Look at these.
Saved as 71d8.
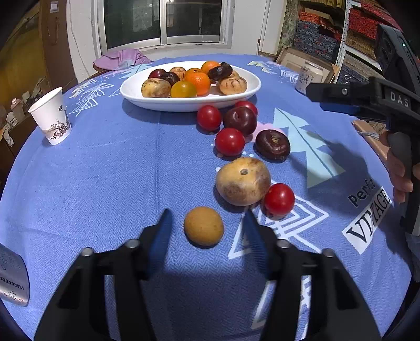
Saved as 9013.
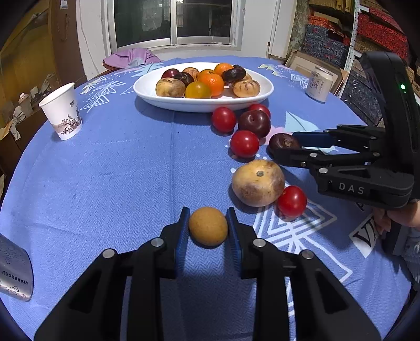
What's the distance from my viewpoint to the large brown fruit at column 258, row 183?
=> 0.12 metres.
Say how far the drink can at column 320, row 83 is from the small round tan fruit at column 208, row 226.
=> 0.43 metres.
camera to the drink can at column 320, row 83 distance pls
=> 0.29 metres.
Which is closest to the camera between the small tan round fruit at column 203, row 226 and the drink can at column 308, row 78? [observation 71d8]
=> The small tan round fruit.
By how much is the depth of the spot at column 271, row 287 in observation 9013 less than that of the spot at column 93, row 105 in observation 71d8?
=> 0.22 metres.
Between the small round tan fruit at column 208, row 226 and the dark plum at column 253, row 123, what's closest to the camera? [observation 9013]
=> The small round tan fruit.
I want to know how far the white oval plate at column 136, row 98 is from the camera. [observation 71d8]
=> 0.18 metres.
